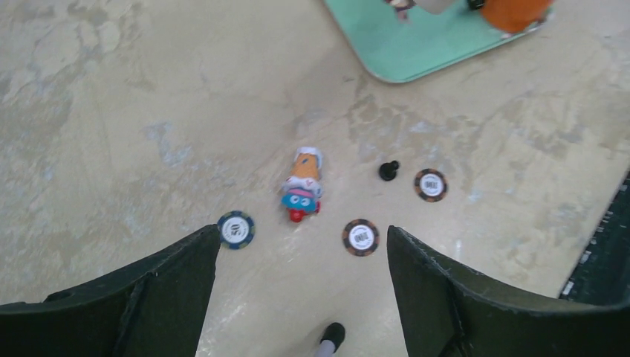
would 20 cm of forward travel leave the gripper short of the blue poker chip
(Y/N) -> N.
How should I move, left or right, to get my gripper in line with the blue poker chip? -> Left.
